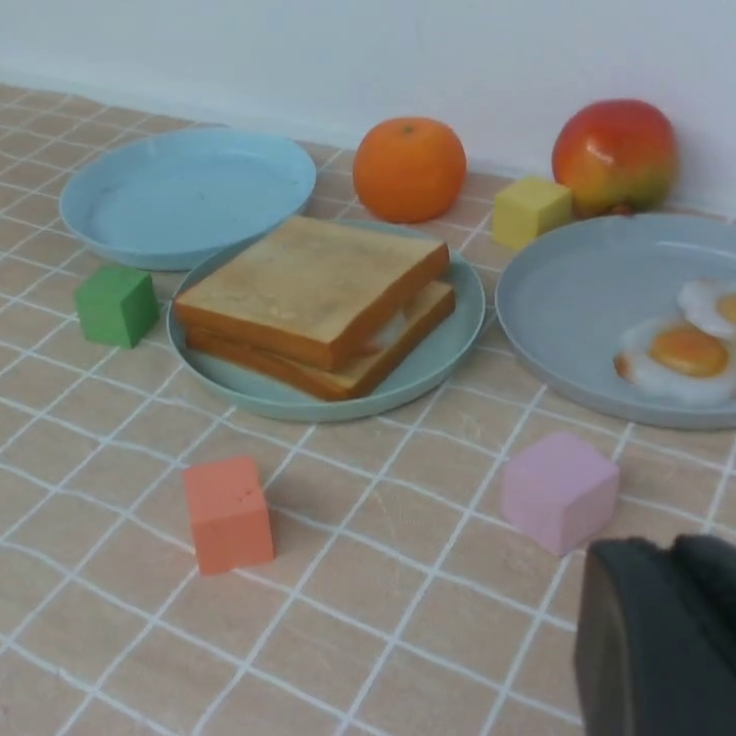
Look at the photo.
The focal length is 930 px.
- As the image shows it, is the pink cube near (559, 476) left or right of the coral block near (223, 487)? Return JSON.
- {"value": "right"}
- Is the coral block near (223, 487) narrow enough to fit between fingers that open to 8 cm? Return JSON.
- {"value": true}
- Hey, can you tell me if the pink cube near (559, 476) is wider than 10 cm? Return JSON.
- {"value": false}
